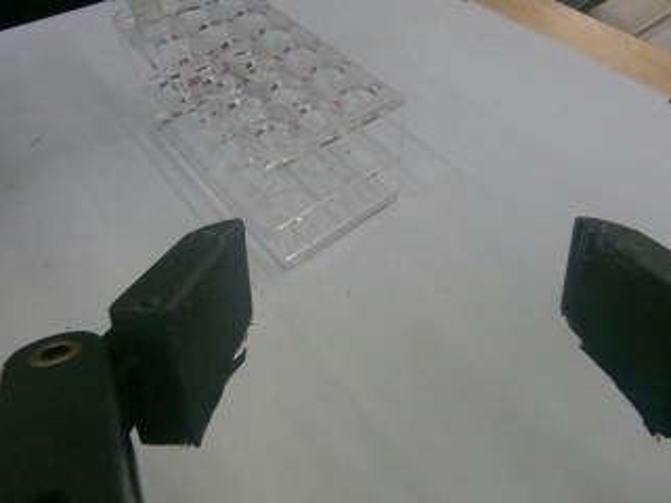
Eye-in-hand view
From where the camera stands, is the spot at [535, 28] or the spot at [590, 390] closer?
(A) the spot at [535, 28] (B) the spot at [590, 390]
B

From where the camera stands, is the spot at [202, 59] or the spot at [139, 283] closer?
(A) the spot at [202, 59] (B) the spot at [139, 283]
B

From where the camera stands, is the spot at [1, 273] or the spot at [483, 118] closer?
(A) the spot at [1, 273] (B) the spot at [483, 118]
A

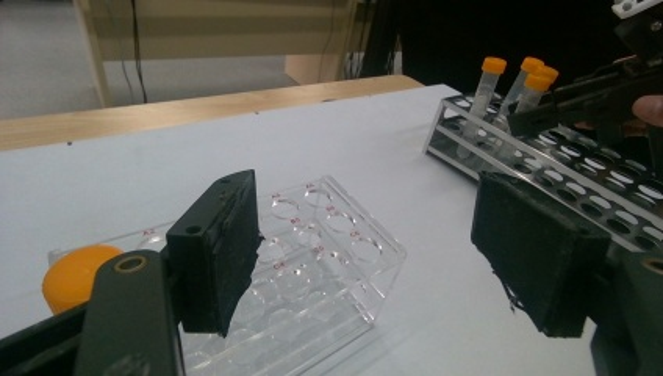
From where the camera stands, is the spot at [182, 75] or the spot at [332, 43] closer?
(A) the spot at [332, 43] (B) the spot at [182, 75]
A

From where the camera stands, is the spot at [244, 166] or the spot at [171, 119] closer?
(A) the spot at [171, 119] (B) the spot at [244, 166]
B

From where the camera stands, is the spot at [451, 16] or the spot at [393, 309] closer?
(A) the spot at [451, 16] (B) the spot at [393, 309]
B

